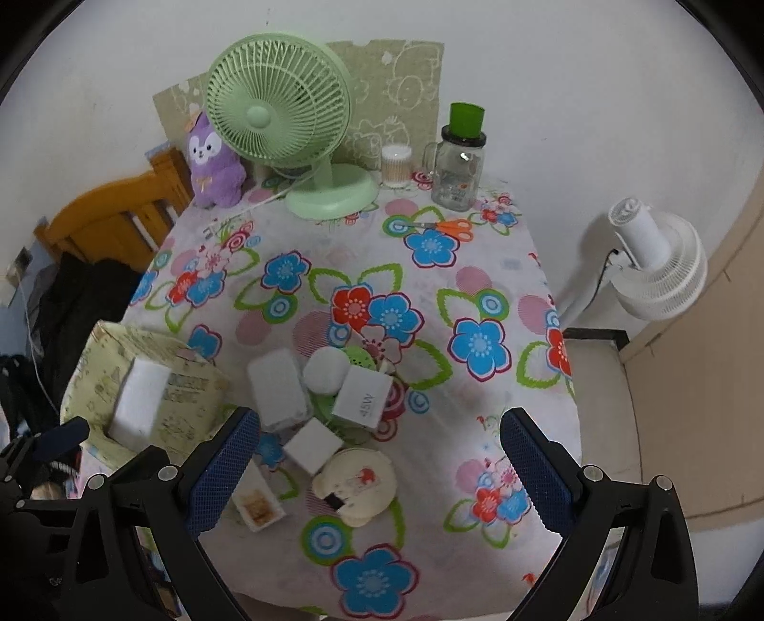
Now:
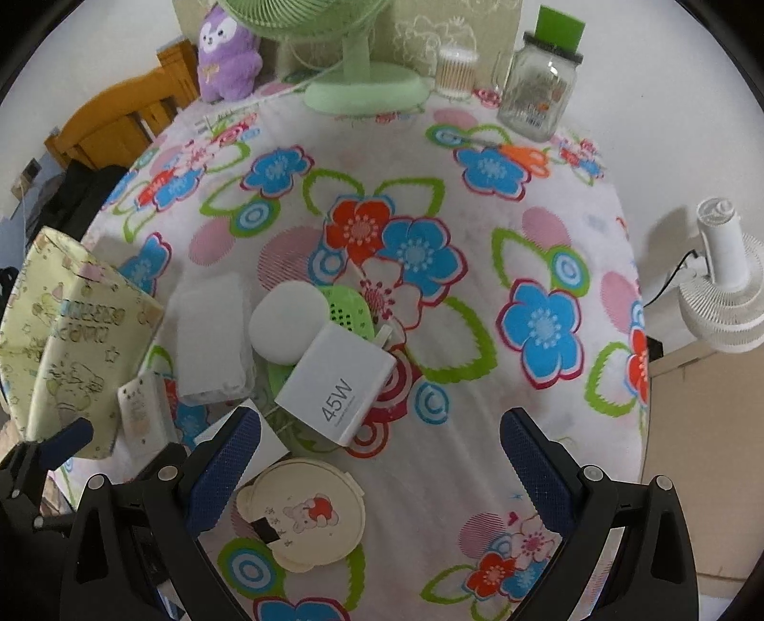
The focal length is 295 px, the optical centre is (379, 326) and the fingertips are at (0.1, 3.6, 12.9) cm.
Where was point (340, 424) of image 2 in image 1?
[371, 417]
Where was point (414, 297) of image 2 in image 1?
[395, 344]
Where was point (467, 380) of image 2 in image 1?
[437, 385]
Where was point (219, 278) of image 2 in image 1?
[274, 352]
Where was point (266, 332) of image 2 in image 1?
[315, 378]
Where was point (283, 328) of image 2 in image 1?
[326, 374]
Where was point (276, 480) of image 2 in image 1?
[337, 464]
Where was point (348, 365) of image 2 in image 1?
[369, 386]
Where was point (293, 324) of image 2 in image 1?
[331, 371]
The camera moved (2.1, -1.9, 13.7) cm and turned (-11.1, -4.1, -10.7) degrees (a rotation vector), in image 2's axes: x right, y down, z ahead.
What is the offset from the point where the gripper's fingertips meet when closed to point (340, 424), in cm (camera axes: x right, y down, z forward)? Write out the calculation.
Same point in image 1: (371, 417)
Lens distortion: small
Without the rotation = (371, 417) rotated by (11.1, 4.1, 10.7) degrees = (381, 356)
Parallax in y = 356 − 424 = -68 px
Pixels from centre = 356 − 326 = 30 px
Depth = (focal length × move down − pixels from centre × move ahead) ÷ parallax = (295 × (-1.9) − 30 × 13.7) ÷ (-68) = (-560.5 − 411) ÷ (-68) = -971.5 ÷ (-68) = 14.3 cm
Right of the camera ≈ -2.0 cm
Down from the camera ≈ 4.9 cm
Offset = (right, down, depth) − fingertips = (-2.0, 4.9, 14.3) − (0.1, 3.6, 12.9) = (-2.1, 1.3, 1.4) cm
Would closing now pinch that exact spot? maybe
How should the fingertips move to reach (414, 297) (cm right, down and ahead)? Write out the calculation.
Same point in image 1: (395, 344)
Lens distortion: small
Without the rotation = (395, 344) rotated by (11.1, 4.1, 10.7) degrees = (418, 292)
Parallax in y = 292 − 297 = -5 px, too small to triangulate
Depth by eye ≈ 20.7 cm
Right of the camera = (x − centre x) × depth ÷ focal length = (414 − 379) × 20.7 ÷ 295 = 2.5 cm
Down from the camera = (y − centre y) × depth ÷ focal length = (297 − 326) × 20.7 ÷ 295 = -2.0 cm
Offset = (right, down, depth) − fingertips = (2.5, -2.0, 20.7) − (0.1, 3.6, 12.9) = (2.4, -5.6, 7.8) cm
Would closing now pinch that exact spot? no
